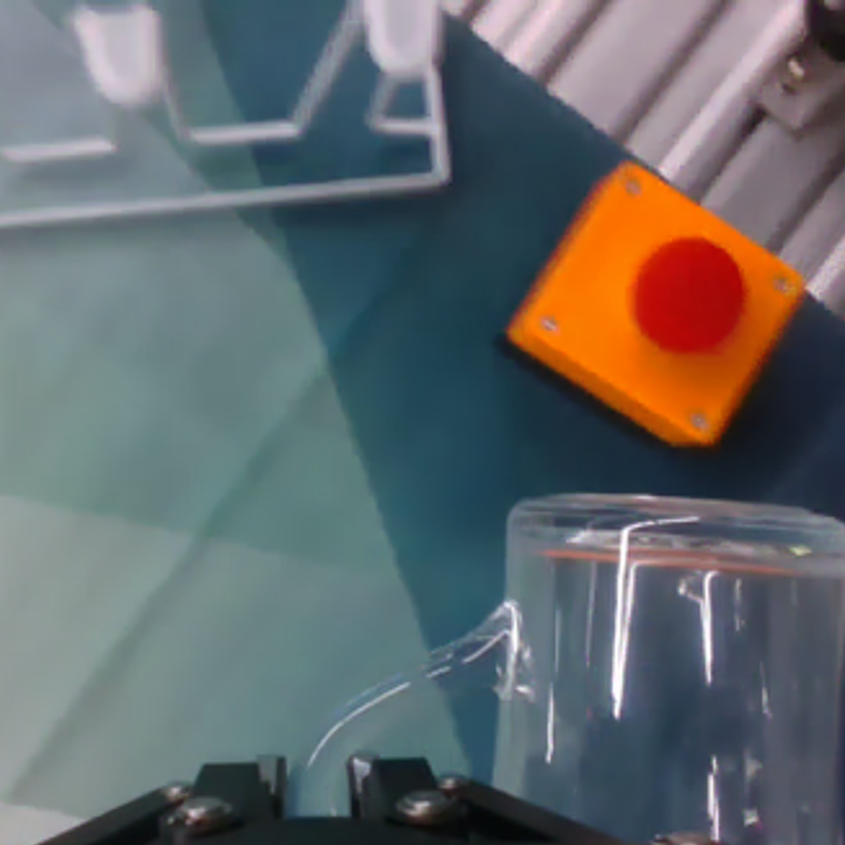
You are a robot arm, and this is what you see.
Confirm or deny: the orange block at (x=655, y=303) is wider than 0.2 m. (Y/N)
N
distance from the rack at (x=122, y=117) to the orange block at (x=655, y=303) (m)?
0.234
